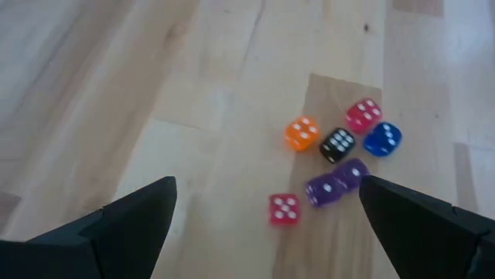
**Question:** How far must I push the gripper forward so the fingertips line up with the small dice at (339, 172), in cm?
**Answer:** 1.6 cm.

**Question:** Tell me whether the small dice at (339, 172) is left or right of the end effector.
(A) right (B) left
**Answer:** (A) right

